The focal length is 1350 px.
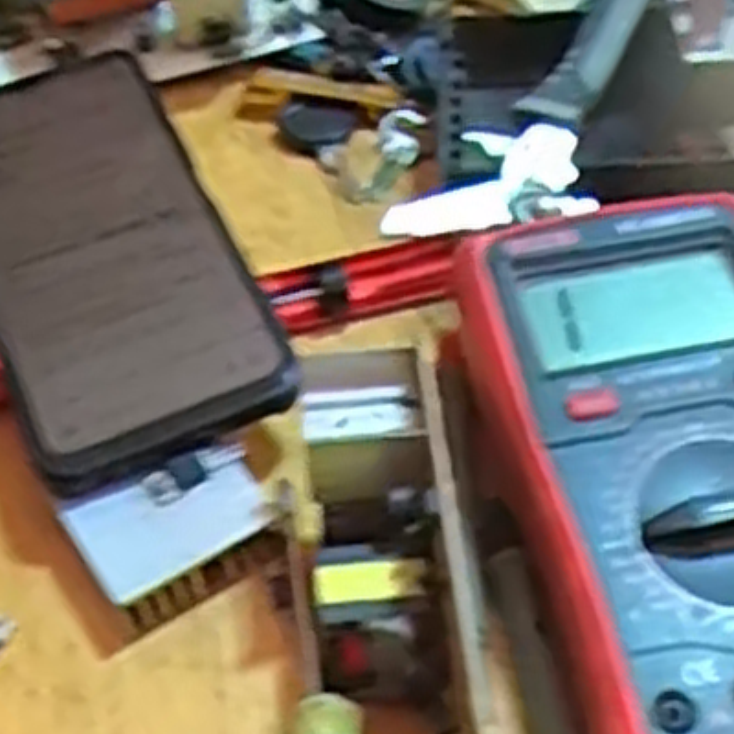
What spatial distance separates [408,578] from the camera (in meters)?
0.330

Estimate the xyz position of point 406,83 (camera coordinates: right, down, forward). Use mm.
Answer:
(15, -108, 508)

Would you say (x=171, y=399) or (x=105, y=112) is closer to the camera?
(x=171, y=399)

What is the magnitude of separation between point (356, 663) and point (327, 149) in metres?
0.219

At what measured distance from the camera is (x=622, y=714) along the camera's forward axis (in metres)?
0.300

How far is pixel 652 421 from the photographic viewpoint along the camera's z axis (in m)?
0.342

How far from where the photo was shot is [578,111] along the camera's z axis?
0.442 meters

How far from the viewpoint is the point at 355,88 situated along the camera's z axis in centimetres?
50.7

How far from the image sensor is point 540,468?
33.7 cm

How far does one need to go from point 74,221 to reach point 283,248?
78 mm

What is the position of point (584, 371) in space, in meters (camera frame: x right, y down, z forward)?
(0.057, 0.001, 0.353)

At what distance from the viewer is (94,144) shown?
43.2cm

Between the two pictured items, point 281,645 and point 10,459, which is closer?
point 281,645

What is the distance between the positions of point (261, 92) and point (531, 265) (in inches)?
7.03

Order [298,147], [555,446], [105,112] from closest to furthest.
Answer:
[555,446], [105,112], [298,147]

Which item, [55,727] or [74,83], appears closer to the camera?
[55,727]

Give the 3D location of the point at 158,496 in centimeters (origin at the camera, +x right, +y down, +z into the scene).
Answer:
(-5.6, 3.5, 37.5)

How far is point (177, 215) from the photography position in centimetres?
41.3

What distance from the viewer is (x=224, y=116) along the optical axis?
517 millimetres

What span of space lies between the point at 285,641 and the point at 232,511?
0.037 meters

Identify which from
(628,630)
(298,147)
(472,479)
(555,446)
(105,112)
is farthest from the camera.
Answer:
(298,147)

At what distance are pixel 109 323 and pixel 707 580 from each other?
18.8cm

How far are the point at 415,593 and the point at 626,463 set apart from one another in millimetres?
61
